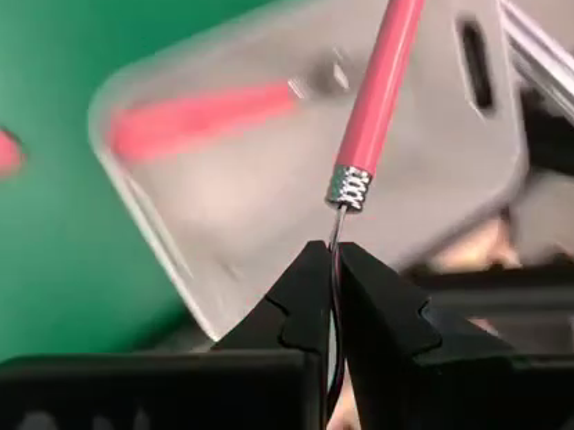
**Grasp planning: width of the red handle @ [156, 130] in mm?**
25

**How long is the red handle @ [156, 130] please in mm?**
110

